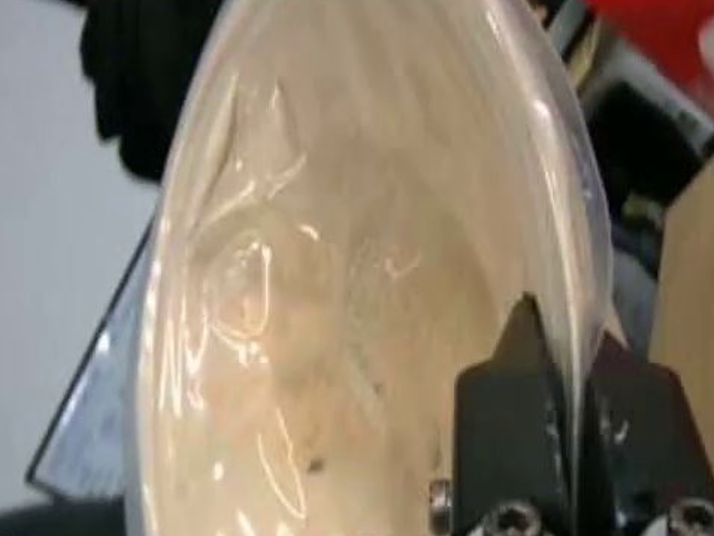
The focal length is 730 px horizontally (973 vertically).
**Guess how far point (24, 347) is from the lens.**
About 261.6 centimeters from the camera.

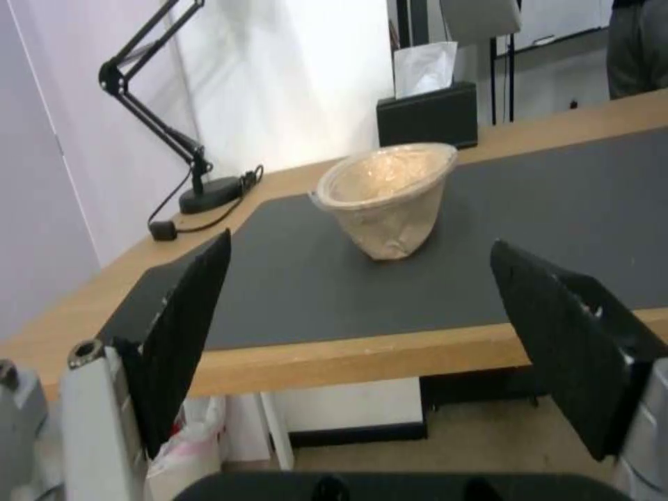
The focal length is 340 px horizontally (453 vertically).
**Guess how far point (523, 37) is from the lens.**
About 238.4 centimeters from the camera.

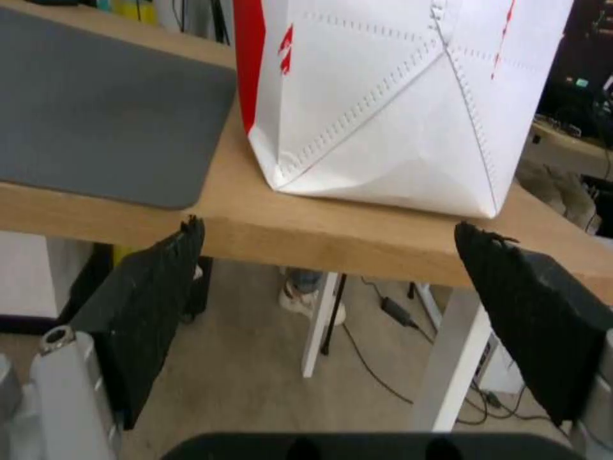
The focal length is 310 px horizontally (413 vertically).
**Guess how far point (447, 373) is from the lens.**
About 38.0 centimeters from the camera.

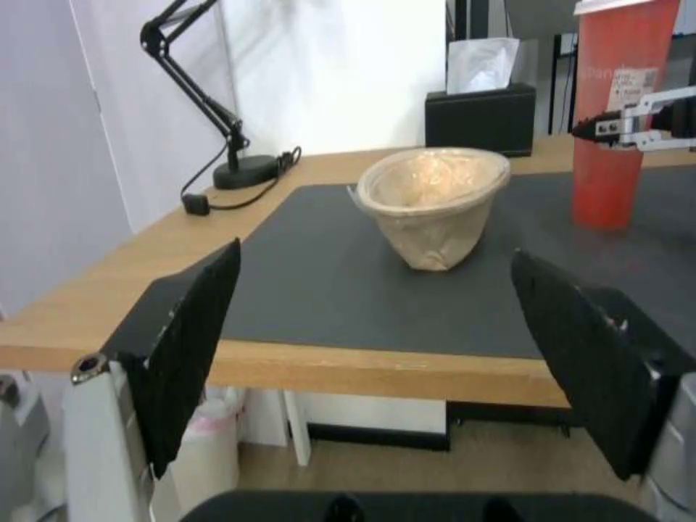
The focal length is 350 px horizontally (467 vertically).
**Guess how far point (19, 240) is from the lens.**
About 79.9 centimeters from the camera.

